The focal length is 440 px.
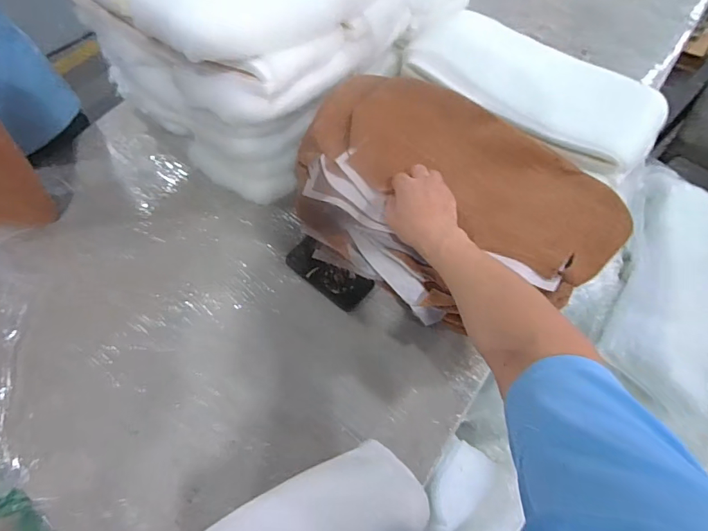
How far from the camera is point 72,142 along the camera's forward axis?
3.154 ft

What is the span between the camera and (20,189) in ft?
2.392

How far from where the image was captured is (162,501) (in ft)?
2.068

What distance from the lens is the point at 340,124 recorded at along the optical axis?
709 mm

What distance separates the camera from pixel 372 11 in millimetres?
733

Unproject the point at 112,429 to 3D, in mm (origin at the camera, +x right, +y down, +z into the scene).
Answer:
(-390, 265, 687)

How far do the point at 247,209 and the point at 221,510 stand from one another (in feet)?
1.743

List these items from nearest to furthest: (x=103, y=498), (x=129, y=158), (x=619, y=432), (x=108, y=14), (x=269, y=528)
(x=619, y=432), (x=269, y=528), (x=103, y=498), (x=108, y=14), (x=129, y=158)

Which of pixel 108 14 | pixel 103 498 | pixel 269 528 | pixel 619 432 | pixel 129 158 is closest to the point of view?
pixel 619 432

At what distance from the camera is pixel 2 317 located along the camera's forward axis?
73.7 centimetres

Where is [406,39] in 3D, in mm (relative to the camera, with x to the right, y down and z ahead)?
(105, -464, 925)

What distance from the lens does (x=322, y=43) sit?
703mm

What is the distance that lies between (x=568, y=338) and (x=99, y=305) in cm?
75.7

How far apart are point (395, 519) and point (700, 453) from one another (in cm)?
93.5

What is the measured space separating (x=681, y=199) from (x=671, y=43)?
15.56 inches

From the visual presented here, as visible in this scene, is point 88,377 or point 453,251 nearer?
point 453,251

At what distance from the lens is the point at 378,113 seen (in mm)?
743

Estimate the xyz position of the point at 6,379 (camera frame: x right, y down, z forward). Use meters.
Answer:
(-0.577, 0.189, 0.698)

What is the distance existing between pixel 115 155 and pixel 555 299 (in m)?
0.921

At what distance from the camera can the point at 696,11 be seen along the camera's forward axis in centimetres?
130.2

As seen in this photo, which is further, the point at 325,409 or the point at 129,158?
the point at 129,158

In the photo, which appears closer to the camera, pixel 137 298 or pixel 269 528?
pixel 269 528

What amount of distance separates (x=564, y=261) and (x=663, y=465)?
1.200 ft
